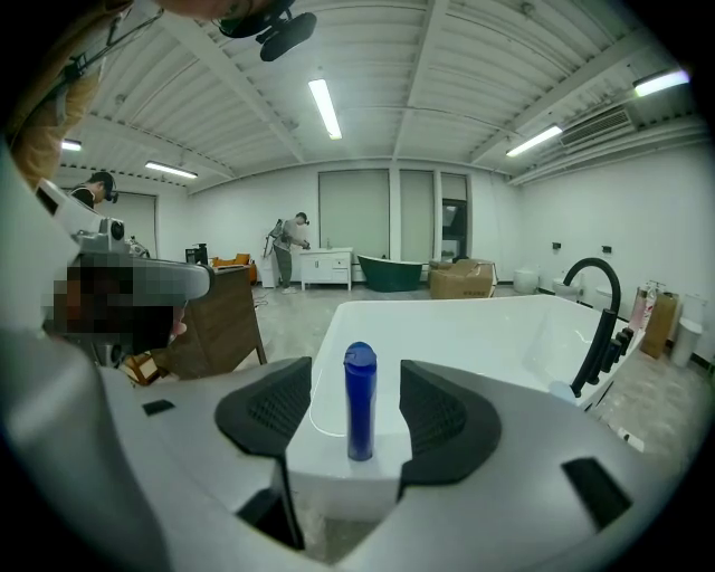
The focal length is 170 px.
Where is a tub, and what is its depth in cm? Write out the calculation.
Pixel: (383, 275)
Edges: (363, 272), (418, 279)
Apparent size = √((418 - 363)² + (279 - 272)²) = 55 px
Actual size ≈ 104.5 cm
Depth = focal length × actual size / apparent size = 170 × 104.5 / 55 = 323.0 cm
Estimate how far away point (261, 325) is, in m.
1.87
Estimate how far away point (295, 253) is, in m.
3.64
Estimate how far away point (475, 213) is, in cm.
318.3
